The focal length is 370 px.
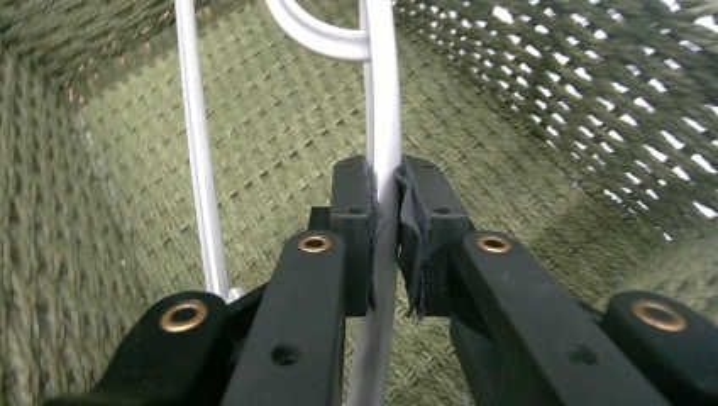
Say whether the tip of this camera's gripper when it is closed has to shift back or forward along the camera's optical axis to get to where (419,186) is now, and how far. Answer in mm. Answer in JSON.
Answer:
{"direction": "back", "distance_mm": 20}

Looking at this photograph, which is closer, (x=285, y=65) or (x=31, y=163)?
(x=31, y=163)

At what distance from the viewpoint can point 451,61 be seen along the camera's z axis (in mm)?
265

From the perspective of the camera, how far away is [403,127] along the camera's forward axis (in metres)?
0.25

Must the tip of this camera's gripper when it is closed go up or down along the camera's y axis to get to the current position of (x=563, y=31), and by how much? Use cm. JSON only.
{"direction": "up", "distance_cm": 8.5}

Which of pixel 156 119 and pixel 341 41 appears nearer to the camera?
pixel 341 41

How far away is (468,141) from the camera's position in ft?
0.80

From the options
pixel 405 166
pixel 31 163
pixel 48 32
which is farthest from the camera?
pixel 48 32

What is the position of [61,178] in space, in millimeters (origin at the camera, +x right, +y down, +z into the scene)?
(-196, -16, 240)

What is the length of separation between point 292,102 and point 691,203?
9.73 inches

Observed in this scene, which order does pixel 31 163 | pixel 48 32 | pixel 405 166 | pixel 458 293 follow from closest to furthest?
pixel 458 293
pixel 405 166
pixel 31 163
pixel 48 32

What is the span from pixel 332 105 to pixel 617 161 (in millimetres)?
183

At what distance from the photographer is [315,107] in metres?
0.28

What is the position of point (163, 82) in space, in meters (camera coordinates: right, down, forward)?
(-0.162, -0.101, 0.302)

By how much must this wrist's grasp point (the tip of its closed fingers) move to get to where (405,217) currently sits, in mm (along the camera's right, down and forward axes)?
(1, 1, -22)

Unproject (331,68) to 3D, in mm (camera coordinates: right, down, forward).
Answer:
(-22, -106, 288)

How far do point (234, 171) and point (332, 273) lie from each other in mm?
215

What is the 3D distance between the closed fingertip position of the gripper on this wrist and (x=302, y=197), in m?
0.14

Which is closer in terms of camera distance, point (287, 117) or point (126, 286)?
point (126, 286)

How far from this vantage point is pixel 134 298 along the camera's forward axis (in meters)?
0.23

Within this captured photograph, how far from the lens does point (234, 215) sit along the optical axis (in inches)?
9.74

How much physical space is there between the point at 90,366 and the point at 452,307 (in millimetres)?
186

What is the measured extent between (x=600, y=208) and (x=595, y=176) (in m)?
0.02

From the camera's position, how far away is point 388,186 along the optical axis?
98 millimetres

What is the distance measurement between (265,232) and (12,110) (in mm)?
185

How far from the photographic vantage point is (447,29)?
0.25 meters

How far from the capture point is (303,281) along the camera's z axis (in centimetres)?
6.5
